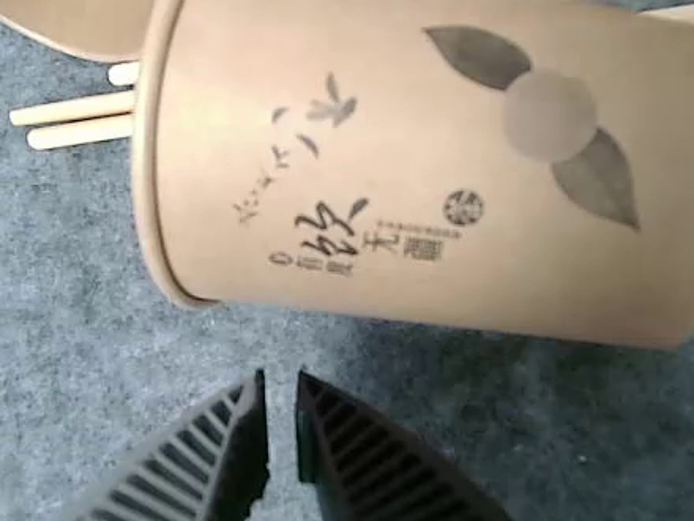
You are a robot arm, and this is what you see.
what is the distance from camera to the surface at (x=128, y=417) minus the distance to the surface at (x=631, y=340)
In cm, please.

5.1 cm.

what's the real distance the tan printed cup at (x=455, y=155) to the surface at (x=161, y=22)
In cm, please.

4.2 cm.

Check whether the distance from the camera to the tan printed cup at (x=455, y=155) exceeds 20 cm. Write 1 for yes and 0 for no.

0

